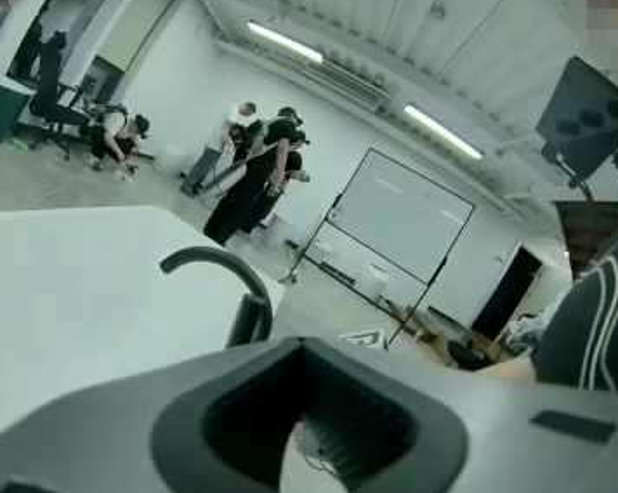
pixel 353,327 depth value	272.1 centimetres
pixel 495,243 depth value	416.2 centimetres
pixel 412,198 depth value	235.7 centimetres
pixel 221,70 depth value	379.9 centimetres
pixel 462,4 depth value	129.1 centimetres
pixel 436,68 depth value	221.1 centimetres
